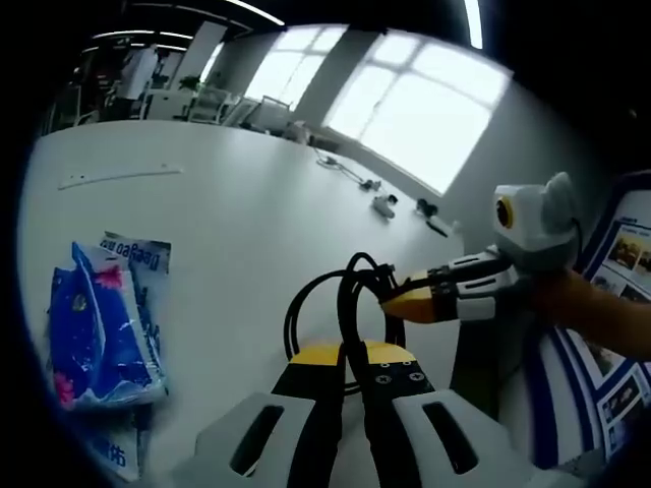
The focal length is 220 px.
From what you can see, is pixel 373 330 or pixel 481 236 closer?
pixel 373 330

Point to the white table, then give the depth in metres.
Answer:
[244,192], 0.376 metres

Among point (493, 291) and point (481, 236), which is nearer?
point (493, 291)

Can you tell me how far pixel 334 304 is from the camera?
262 millimetres

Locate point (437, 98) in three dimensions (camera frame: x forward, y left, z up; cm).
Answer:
(173.6, -99.3, 163.1)

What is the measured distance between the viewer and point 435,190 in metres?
1.99

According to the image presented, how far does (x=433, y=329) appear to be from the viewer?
0.32 metres

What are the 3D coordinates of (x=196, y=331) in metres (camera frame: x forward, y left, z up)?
(0.142, 0.127, -0.070)

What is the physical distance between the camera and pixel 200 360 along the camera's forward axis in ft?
0.41

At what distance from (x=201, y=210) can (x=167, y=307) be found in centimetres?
17.7

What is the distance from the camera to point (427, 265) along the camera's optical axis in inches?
21.53

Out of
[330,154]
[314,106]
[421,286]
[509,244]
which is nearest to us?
[509,244]

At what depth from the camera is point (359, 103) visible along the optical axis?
7.089 ft

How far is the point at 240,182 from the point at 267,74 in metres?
4.00

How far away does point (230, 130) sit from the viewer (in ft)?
2.49

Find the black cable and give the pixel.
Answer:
(341, 306)

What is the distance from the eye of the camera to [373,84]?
6.640 ft

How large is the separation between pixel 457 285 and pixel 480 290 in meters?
0.02

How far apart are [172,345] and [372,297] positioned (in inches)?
10.41
